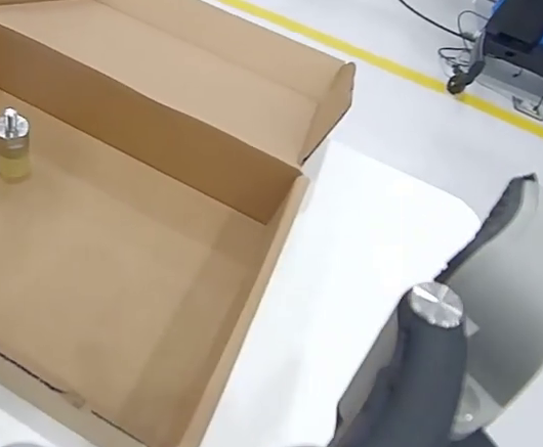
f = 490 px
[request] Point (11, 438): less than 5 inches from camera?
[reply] No.
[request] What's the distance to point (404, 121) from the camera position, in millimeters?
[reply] 1652
